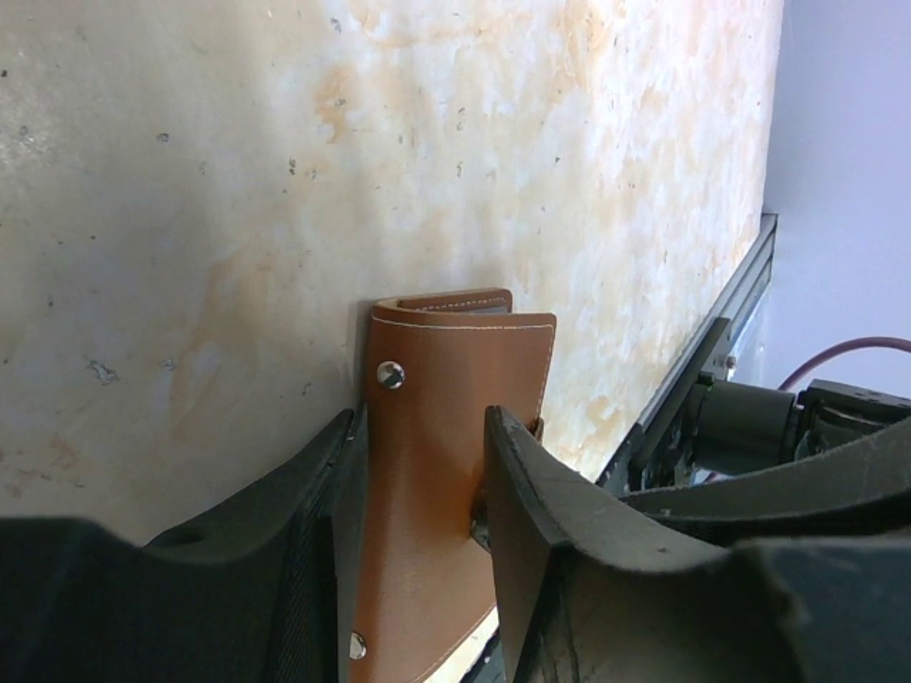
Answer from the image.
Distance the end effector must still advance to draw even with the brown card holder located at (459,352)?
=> 1.8 cm.
